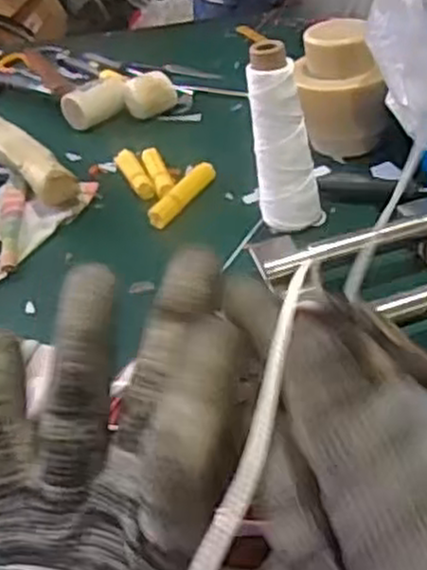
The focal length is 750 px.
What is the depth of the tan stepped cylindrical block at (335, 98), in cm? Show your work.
Edges: (326, 20), (357, 157)
Real span ≈ 14.7 cm
Apparent span = √((357 - 326)² + (157 - 20)²) = 140 px
Distance from the camera = focal length · real span / apparent span = 750 · 14.7 / 140 = 78.8 cm
